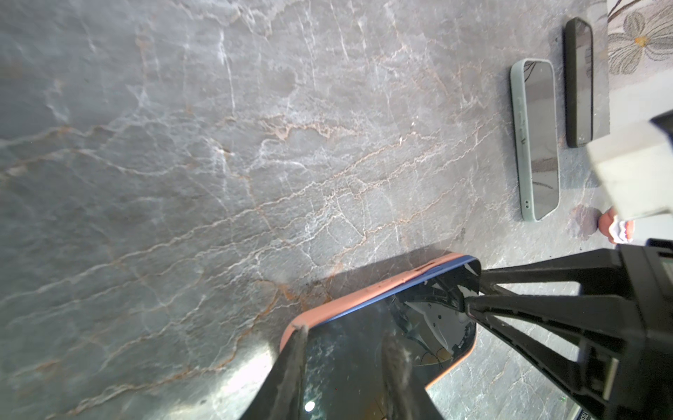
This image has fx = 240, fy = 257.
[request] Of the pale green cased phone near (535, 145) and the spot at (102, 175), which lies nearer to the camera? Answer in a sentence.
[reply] The spot at (102, 175) is nearer.
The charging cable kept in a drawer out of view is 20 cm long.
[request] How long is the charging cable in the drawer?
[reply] 20 cm
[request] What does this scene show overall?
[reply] A black gripper is holding a phone in a pinkish-orange case over a grey, veined marble-look surface. Two more phones lie near the upper right, along with a blurry white object and a small red and white item.
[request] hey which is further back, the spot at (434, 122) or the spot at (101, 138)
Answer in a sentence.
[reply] The spot at (434, 122) is the more distant one.
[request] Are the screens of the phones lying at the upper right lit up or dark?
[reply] Their screens are dark.
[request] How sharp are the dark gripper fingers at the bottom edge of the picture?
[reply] Blurry and out of focus
